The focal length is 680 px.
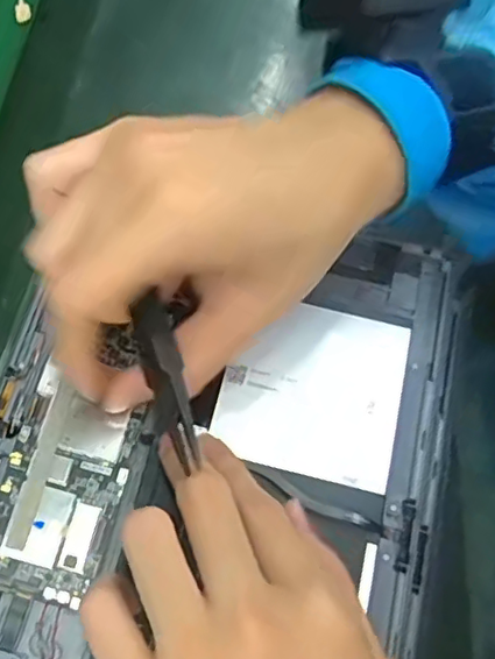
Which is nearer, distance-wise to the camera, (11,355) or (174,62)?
(11,355)

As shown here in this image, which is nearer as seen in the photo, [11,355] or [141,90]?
[11,355]

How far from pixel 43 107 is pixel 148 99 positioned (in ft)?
0.221

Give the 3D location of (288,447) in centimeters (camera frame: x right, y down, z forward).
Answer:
(1.5, 4.7, 26.3)

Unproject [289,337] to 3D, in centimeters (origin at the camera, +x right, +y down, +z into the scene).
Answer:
(1.5, 0.5, 28.5)

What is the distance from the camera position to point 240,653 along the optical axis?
171mm

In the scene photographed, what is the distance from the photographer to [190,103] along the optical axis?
1.535 feet

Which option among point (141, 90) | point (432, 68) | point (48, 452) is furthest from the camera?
point (141, 90)

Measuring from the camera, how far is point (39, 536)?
0.230 meters

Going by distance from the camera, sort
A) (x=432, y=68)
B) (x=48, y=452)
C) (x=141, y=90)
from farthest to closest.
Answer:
(x=141, y=90) → (x=432, y=68) → (x=48, y=452)

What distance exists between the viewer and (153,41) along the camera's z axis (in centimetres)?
47.5

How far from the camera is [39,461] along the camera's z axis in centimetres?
24.5

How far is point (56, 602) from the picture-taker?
0.220m

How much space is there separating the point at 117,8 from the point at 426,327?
0.317m

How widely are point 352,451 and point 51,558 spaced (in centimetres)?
12.1

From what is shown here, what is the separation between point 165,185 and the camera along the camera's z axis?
21.6cm

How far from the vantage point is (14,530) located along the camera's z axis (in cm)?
23.0

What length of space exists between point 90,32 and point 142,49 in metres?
0.036

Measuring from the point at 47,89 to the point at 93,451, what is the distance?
0.965 ft

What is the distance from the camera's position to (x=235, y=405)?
0.876 feet

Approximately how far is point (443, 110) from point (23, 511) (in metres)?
0.207

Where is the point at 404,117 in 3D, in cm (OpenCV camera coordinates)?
(5.5, -7.5, 27.6)
